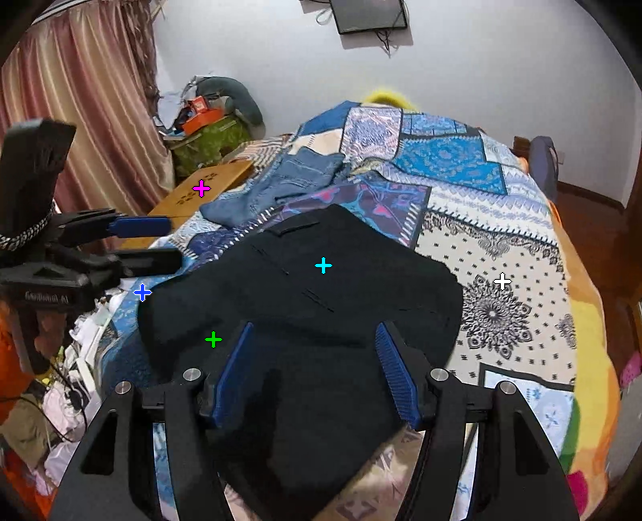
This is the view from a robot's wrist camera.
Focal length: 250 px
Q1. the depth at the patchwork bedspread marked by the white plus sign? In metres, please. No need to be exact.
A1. 0.23

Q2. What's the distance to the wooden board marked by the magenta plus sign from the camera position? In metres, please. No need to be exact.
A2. 0.78

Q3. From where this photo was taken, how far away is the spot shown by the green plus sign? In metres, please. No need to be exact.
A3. 0.17

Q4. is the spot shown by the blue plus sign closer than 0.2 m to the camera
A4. No.

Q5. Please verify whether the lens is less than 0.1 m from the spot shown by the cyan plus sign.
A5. No.

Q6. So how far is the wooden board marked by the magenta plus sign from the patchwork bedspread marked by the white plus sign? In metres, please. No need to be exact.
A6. 0.88

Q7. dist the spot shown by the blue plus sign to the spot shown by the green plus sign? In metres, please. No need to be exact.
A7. 0.31

